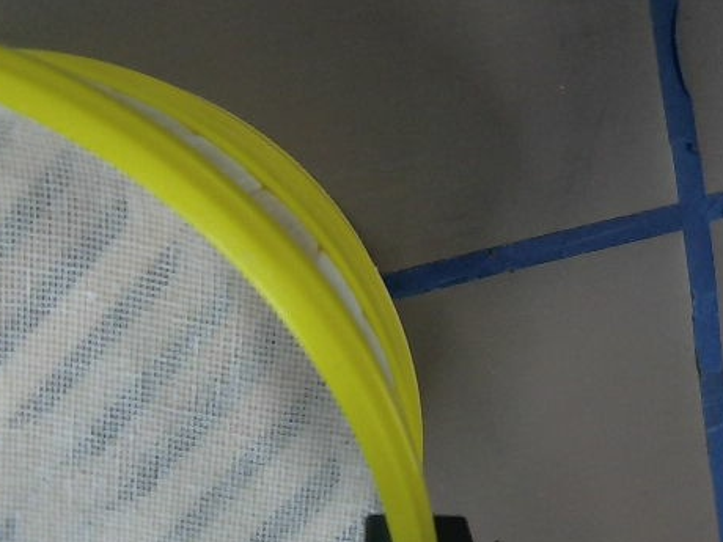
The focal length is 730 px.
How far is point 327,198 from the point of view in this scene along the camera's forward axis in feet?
0.811

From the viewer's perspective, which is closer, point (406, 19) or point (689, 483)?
point (406, 19)

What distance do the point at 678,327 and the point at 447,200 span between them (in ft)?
0.326

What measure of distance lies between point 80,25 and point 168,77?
31 mm

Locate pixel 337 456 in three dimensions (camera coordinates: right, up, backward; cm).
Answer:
(-0.5, -4.0, -15.8)

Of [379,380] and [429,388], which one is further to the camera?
[429,388]

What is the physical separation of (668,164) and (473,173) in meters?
0.069

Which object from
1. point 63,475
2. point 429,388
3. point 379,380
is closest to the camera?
point 379,380

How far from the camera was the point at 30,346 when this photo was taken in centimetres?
15.4

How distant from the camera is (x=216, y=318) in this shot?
0.153m

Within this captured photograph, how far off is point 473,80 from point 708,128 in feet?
0.278

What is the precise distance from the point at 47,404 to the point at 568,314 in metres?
0.180

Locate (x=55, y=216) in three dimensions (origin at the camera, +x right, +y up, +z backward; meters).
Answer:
(-0.061, 0.011, -0.147)

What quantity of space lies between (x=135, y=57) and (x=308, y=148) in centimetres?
6.2

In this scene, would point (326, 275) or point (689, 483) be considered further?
point (689, 483)

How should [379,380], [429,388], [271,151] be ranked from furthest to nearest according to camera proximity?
1. [429,388]
2. [271,151]
3. [379,380]

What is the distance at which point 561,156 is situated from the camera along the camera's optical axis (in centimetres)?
25.5

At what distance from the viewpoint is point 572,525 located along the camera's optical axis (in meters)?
0.281

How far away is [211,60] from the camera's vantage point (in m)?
0.240

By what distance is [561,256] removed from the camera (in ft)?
0.856

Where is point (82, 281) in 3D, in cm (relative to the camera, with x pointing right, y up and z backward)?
(-5.8, -0.2, -15.1)

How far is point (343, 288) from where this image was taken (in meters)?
0.130

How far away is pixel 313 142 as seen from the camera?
0.247 m
